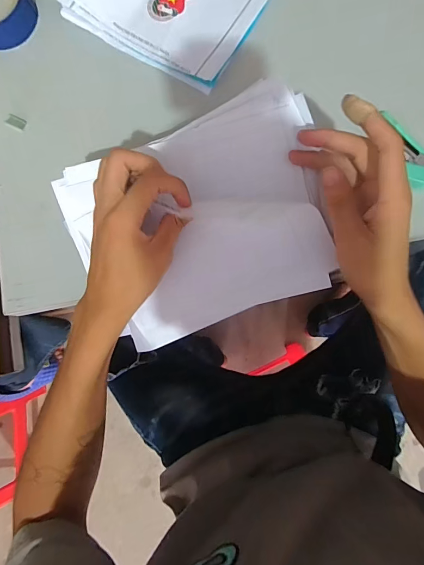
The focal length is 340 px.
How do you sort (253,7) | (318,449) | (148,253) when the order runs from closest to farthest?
1. (148,253)
2. (253,7)
3. (318,449)

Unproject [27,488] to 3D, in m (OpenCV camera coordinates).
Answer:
(-0.171, 0.191, 0.324)

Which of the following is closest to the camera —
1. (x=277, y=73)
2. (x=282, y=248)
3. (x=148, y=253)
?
(x=148, y=253)

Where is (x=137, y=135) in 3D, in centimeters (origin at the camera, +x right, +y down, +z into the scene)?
(-8.5, -16.8, 39.6)

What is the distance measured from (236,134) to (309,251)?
0.414ft

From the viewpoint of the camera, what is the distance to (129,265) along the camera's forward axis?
276 millimetres

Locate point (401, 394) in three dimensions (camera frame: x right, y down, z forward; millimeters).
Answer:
(200, 117, 359)

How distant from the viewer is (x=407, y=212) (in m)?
0.25

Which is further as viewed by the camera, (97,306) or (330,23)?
(330,23)

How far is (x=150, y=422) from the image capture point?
0.57 m

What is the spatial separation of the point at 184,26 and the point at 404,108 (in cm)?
27.9

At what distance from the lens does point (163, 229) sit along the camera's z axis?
0.932 ft

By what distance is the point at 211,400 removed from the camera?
0.58 m

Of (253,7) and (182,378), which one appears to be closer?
(253,7)

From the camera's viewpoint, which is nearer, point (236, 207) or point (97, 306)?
point (97, 306)

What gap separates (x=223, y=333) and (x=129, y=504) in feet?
1.98

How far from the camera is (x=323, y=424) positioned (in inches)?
18.47

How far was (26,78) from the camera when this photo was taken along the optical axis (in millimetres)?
411

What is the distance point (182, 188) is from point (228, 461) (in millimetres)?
389

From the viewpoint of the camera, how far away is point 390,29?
415 millimetres

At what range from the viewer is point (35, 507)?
0.32m

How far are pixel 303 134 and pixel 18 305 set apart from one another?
340 mm

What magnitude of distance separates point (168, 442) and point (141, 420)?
5.9cm
